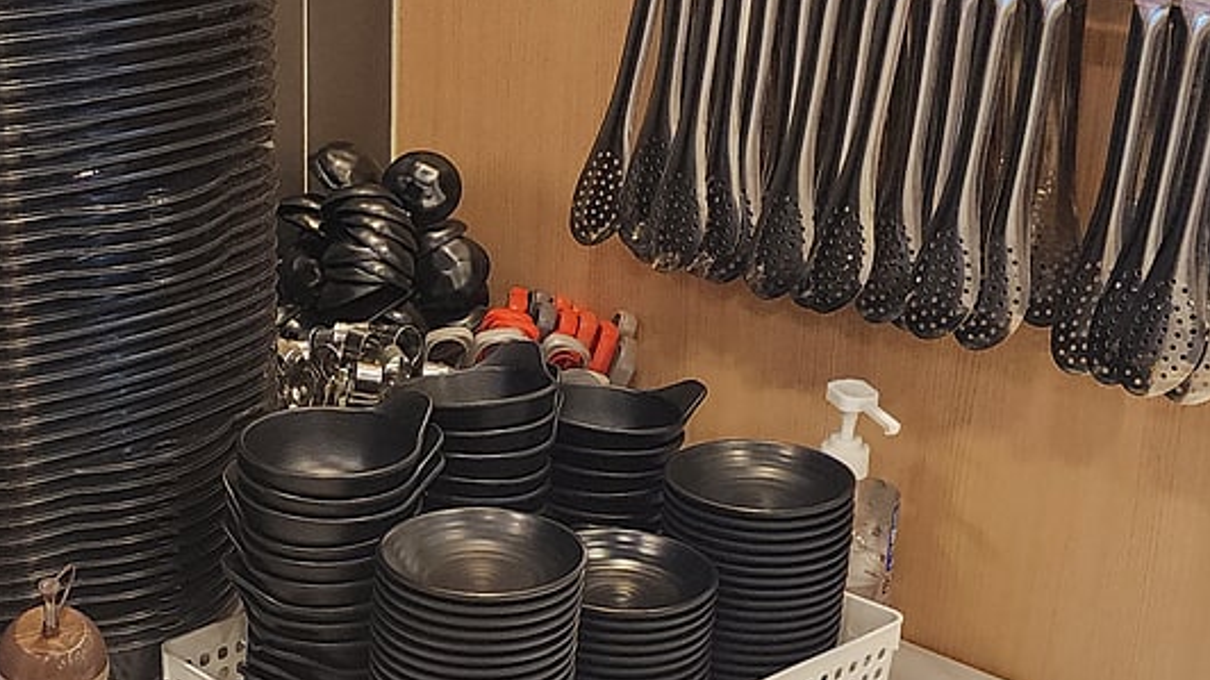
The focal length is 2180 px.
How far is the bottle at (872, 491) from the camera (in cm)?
148.6
